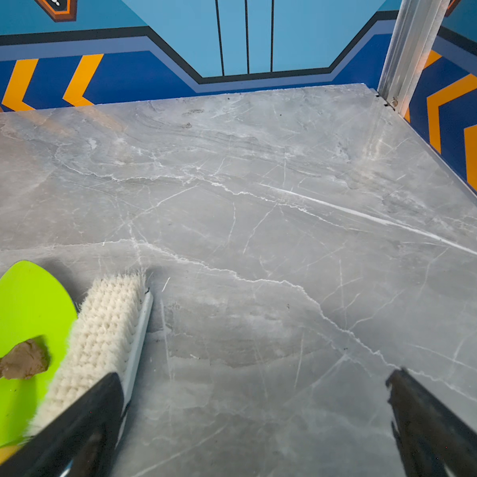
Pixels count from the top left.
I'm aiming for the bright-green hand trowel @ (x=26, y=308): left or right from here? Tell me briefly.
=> Relative to the gripper, the bright-green hand trowel @ (x=26, y=308) is on the left.
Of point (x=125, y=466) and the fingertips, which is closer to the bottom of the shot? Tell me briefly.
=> Point (x=125, y=466) is nearer the bottom of the shot than the fingertips.
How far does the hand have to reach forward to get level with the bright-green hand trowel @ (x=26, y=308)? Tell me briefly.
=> Looking down the gripper's axis, the fingertips are behind the bright-green hand trowel @ (x=26, y=308) by 7.7cm.
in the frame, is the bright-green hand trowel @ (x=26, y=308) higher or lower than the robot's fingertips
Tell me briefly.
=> In the frame, the bright-green hand trowel @ (x=26, y=308) appears higher than the robot's fingertips.
